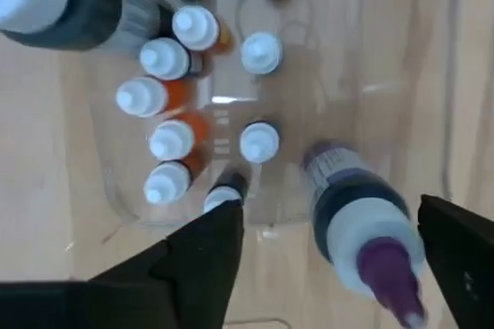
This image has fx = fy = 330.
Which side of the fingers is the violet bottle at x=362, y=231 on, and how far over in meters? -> right: 0.009
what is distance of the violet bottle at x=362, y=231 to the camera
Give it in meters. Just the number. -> 0.099
